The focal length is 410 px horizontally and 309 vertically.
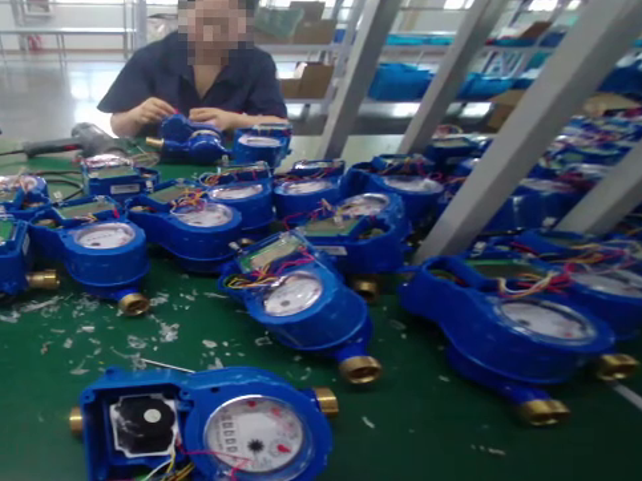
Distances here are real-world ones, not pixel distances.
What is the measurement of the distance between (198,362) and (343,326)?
13.7cm

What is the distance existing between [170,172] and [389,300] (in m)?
0.565

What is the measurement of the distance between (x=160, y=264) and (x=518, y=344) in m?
0.368

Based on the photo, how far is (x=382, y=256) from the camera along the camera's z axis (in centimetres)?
49.7

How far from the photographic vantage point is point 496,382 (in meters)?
0.418

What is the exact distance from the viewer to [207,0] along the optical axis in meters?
0.936

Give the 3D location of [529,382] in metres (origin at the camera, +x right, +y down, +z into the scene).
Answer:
(0.160, 0.158, 0.417)

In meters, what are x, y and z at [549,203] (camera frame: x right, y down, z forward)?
(0.272, -0.058, 0.700)

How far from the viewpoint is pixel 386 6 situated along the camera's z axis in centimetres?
65.3

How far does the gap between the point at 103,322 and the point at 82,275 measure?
0.232 ft

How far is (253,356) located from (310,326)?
8.6cm

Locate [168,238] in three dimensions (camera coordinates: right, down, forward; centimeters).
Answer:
(-17.1, -0.7, 45.8)

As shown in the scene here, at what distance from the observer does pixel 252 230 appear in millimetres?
544

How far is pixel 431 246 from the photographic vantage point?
1.812ft

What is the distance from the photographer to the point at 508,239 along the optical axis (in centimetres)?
55.5

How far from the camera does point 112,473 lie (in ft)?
0.669

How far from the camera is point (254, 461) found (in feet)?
0.769

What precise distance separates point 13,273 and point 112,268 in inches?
3.86
